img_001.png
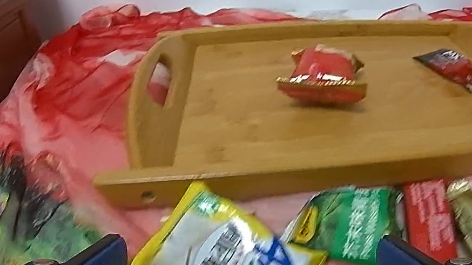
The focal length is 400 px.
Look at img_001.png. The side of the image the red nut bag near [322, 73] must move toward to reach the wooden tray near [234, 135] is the left.
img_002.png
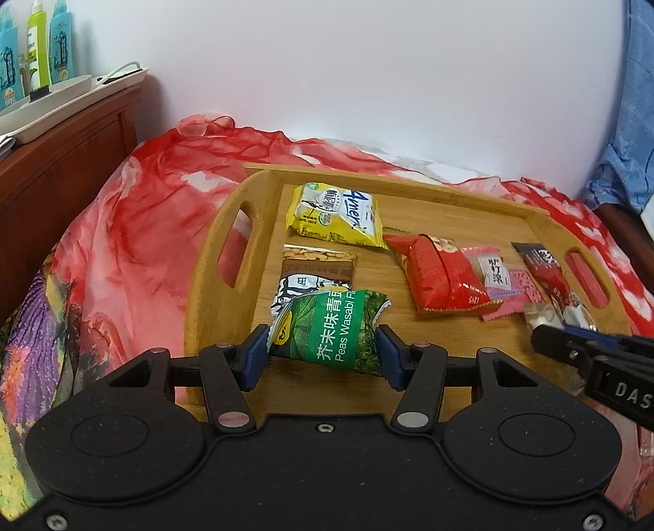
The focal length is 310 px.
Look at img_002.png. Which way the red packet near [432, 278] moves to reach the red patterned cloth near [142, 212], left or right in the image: left.
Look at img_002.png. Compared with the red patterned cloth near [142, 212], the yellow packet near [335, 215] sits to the right in the photo.
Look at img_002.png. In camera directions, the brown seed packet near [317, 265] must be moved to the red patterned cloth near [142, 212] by 7 in to the left, 2 in up and 3 in forward.
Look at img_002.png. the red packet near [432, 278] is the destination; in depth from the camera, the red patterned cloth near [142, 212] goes closer
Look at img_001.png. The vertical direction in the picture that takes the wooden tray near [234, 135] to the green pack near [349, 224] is down.
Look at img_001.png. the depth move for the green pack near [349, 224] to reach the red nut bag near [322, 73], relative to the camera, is farther
